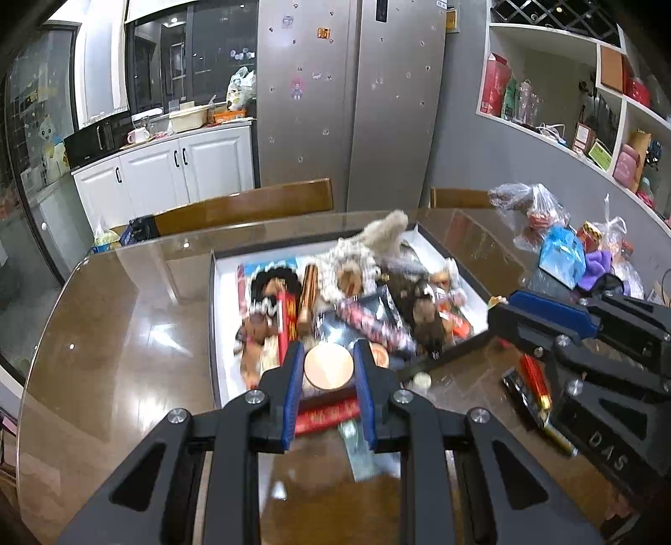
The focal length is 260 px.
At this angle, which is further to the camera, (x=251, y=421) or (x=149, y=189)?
(x=149, y=189)

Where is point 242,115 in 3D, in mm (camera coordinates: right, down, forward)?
(-538, -1030, 1306)

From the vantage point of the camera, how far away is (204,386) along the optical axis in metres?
0.221

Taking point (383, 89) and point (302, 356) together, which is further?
point (383, 89)

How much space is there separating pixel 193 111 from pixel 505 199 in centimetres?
164.4

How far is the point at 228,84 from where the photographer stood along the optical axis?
4.362 feet

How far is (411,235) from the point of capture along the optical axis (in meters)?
0.392

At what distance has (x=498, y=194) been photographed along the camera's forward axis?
0.655 meters

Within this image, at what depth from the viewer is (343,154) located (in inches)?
44.79

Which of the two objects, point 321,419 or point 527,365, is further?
point 527,365

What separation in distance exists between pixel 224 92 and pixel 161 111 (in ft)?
1.562

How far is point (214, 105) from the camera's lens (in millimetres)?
1270

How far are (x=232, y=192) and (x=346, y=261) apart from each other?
1512 mm

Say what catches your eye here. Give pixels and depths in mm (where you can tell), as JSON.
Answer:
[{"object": "fluffy grey toy", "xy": [386, 231], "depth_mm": 286}, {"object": "round copper-coloured disc", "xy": [328, 368], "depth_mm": 118}, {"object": "glass-topped brown table", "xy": [126, 336]}, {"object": "silver refrigerator", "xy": [352, 105], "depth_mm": 974}, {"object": "copper tube", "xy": [308, 289], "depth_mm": 230}, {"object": "red-and-black bar", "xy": [536, 377], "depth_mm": 217}]

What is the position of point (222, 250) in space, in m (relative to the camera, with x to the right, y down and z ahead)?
(-0.137, -0.039, 0.311)

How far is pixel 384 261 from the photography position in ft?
0.945

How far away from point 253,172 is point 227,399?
5.038 ft

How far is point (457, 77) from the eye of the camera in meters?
0.866
